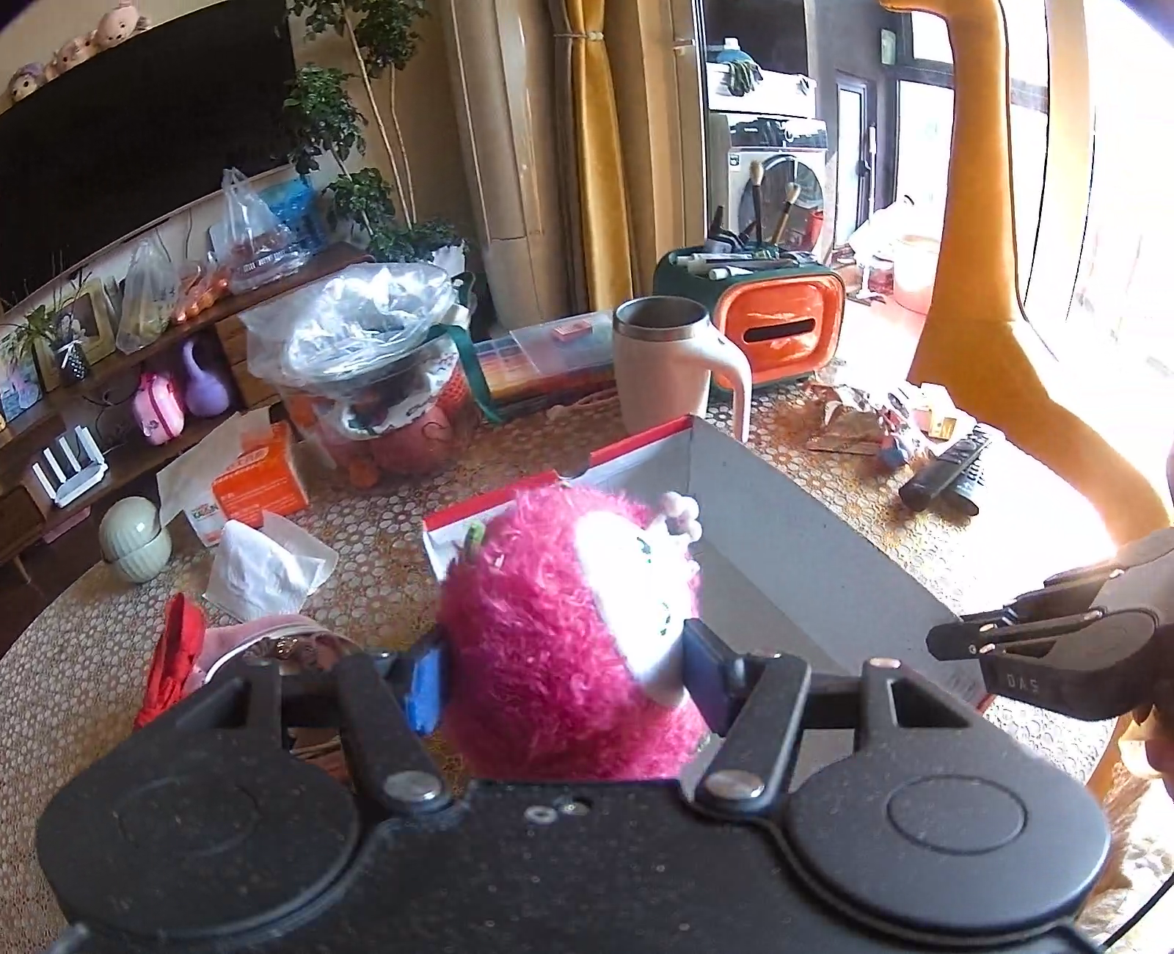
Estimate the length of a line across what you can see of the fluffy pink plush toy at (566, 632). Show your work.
Real size ≈ 5.7 cm
Edge pixels: (441, 635), (681, 630)
Size in the image = √((681 − 441)² + (635 − 630)²) = 240 px
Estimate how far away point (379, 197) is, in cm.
139.3
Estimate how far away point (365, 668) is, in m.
0.09
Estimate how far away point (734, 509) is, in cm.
36.8
